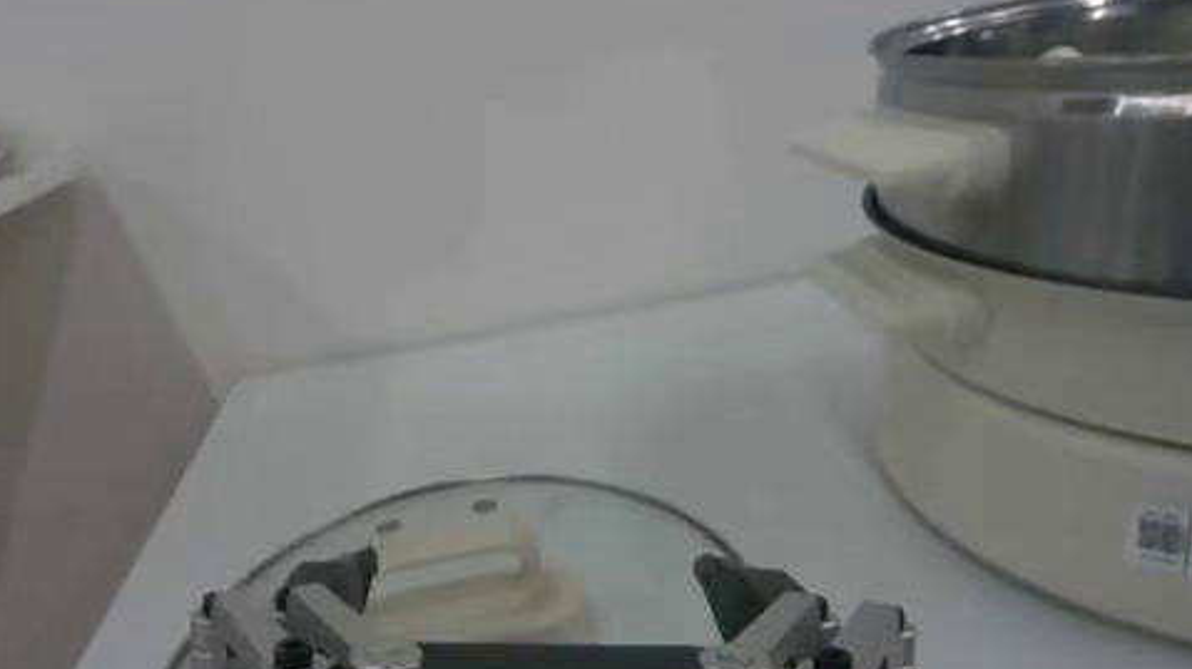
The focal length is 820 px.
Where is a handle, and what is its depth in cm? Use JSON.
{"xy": [929, 157], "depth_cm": 28.8}
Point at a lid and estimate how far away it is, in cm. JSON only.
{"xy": [518, 558], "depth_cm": 34.6}
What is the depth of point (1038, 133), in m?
0.268
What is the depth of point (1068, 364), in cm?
29.1
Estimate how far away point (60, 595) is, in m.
0.784
